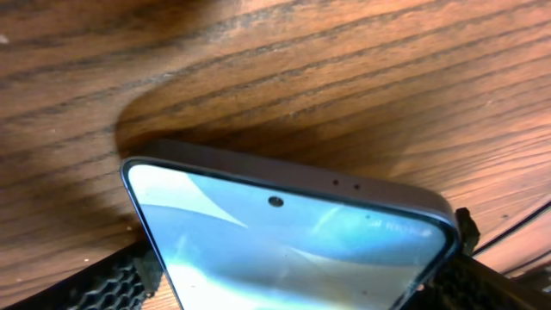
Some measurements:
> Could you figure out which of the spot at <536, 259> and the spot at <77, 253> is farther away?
the spot at <536, 259>
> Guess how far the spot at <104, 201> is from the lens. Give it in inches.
3.1 inches
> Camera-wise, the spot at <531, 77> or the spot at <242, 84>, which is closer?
the spot at <242, 84>
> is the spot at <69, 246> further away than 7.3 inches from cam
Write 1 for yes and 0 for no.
0
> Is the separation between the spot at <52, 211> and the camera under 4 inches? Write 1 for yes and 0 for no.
1
